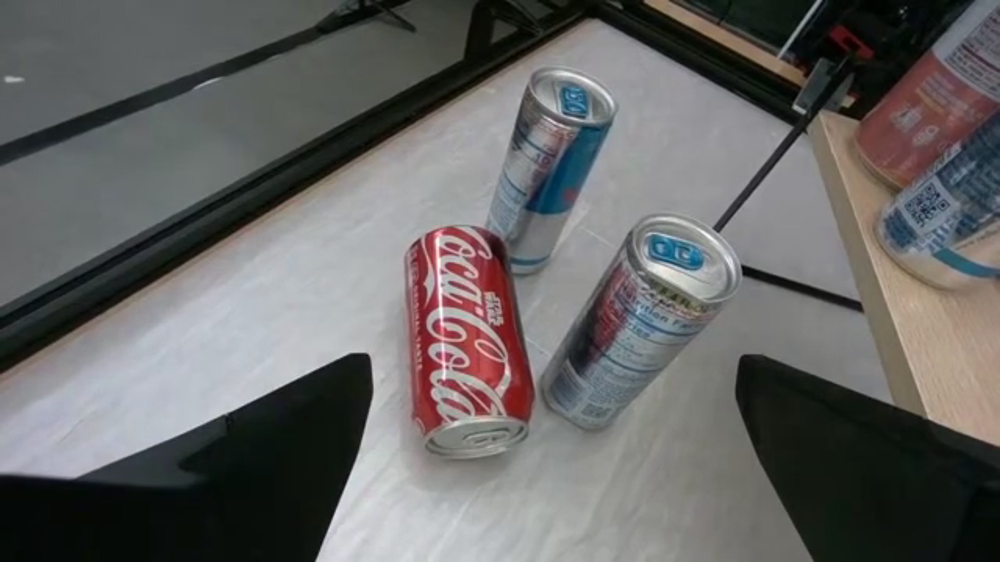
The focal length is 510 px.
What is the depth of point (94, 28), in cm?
167.2
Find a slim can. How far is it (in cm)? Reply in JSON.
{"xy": [939, 220], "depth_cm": 21.0}
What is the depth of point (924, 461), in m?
0.063
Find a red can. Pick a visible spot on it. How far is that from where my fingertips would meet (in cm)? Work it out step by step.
Where the fingertips would meet: pixel (551, 374), depth ≈ 11.0 cm
Red can: pixel (471, 372), depth ≈ 24.1 cm
Forward = object depth − fingertip depth = 24.1 − 11.0 = 13.1 cm
Right of the fingertips ≈ -2.6 cm
Down from the fingertips ≈ 2.2 cm
Total distance = √(forward² + right² + down²) = √(13.1² + (-2.6)² + 2.2²) = 13.5 cm
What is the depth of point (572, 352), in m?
0.275
